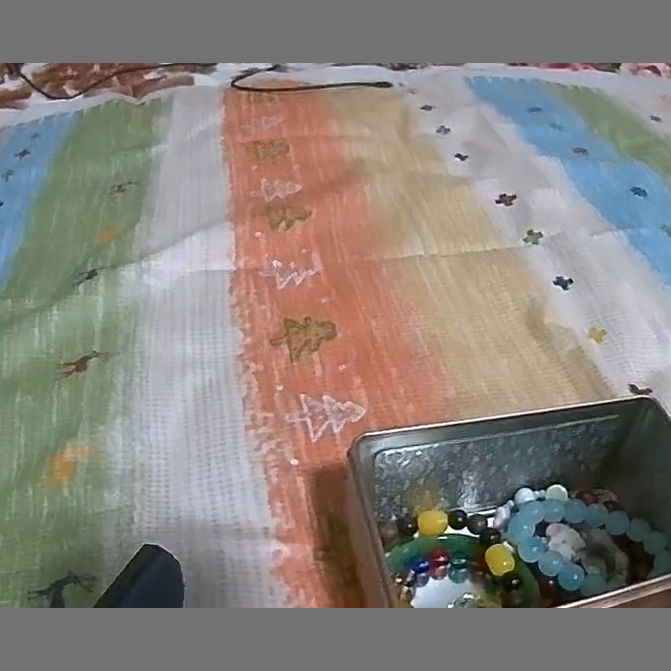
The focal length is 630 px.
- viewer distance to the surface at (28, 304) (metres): 0.417
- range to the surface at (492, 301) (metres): 0.420
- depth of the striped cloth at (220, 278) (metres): 0.438
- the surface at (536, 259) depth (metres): 0.457
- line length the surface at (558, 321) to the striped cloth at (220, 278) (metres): 0.236
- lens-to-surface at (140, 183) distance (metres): 0.550
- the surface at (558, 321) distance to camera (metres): 0.404
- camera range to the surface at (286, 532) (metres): 0.281
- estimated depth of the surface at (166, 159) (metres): 0.586
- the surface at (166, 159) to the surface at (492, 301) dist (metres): 0.355
